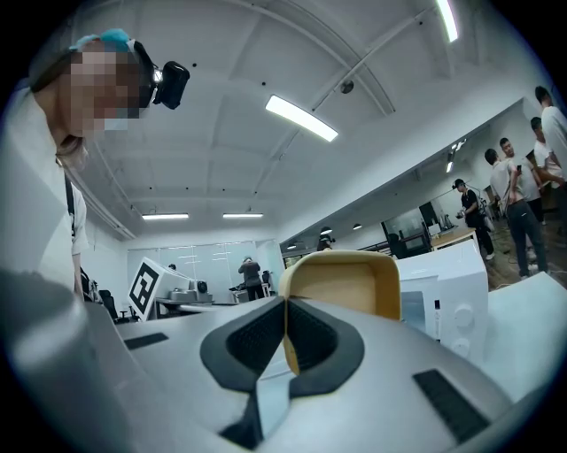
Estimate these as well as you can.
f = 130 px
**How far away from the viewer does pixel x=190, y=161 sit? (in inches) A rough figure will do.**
100 inches

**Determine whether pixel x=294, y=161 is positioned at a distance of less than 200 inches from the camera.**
yes

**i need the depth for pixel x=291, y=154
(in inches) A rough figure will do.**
123 inches

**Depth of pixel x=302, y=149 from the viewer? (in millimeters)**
3019 millimeters

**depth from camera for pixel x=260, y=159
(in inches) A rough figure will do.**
123 inches

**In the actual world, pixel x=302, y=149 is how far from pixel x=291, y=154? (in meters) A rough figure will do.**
0.32 meters

